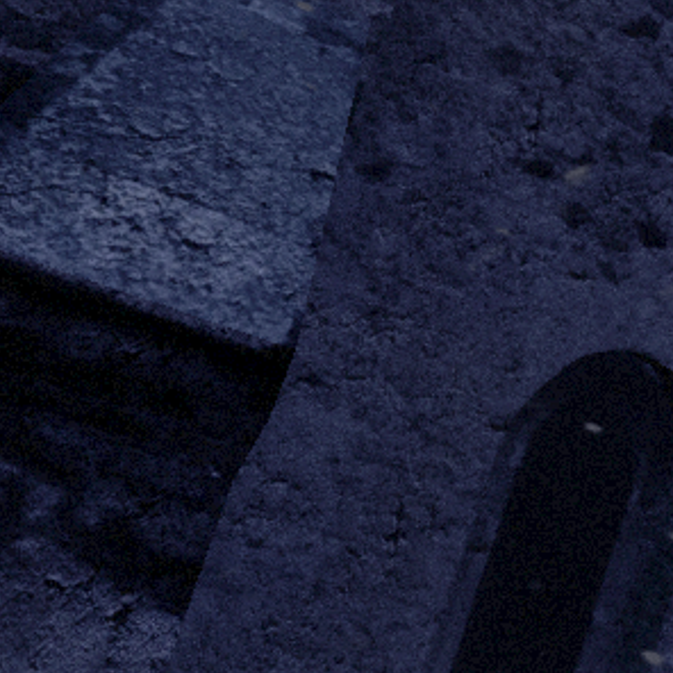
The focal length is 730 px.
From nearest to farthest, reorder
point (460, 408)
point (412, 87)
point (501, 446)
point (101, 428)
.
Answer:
1. point (101, 428)
2. point (412, 87)
3. point (460, 408)
4. point (501, 446)

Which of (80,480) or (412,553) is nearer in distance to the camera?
(80,480)

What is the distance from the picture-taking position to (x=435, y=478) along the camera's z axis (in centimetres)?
308

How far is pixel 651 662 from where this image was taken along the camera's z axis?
3322 mm

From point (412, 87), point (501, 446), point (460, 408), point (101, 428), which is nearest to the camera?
point (101, 428)

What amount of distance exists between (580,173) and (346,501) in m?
1.67

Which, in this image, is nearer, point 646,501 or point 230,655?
point 230,655

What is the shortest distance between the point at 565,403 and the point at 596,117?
1.29 m

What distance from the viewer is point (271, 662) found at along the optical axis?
10.1 ft

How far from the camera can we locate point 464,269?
2.98 meters

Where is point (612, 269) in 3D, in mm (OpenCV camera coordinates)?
(1199, -300, 3060)

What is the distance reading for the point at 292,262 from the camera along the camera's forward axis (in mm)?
1426

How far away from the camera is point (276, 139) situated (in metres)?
1.70

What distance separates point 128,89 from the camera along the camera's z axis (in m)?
1.62

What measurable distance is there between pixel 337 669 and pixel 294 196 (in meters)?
2.25

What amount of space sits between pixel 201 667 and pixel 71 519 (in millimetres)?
1947

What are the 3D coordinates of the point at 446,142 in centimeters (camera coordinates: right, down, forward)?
(46, -81, 290)

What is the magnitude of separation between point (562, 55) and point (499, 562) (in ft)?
7.38

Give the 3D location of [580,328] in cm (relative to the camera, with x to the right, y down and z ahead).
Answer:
(105, -5, 308)

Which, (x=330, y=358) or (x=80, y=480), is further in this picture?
(x=330, y=358)

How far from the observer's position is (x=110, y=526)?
4.48 feet

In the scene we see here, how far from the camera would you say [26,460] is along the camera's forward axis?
1.33m

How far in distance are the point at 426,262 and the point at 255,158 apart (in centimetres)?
145
